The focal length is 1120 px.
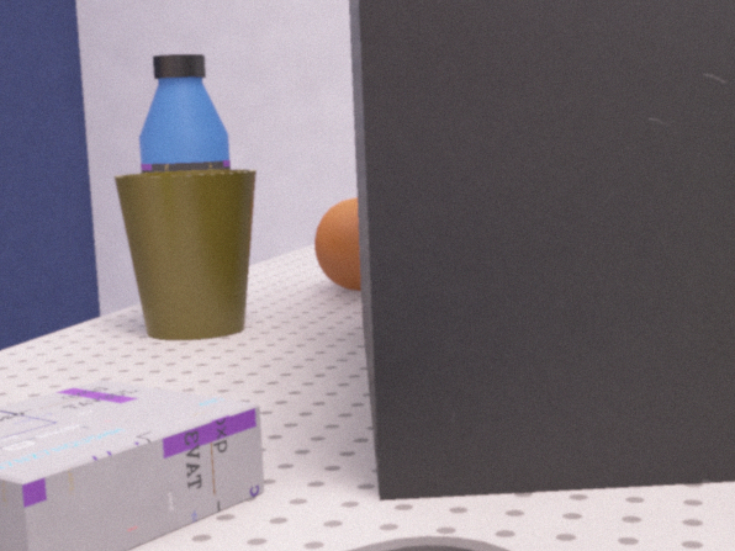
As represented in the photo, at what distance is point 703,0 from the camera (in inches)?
12.00

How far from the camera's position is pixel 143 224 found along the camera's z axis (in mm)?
574

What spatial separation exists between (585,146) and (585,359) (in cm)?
6.1

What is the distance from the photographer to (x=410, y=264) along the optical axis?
1.026 feet

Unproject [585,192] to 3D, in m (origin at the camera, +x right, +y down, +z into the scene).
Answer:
(0.061, -0.023, 0.311)

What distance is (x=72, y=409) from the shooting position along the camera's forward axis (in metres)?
0.331

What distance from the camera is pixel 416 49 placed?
1.000 feet

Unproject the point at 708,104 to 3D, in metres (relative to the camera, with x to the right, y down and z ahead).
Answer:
(0.095, -0.048, 0.308)

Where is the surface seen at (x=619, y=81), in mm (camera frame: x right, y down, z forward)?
(70, -54, 307)

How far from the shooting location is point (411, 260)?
313mm

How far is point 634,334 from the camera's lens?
317mm

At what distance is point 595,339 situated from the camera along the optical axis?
0.317 m

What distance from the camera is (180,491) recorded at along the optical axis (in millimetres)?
305
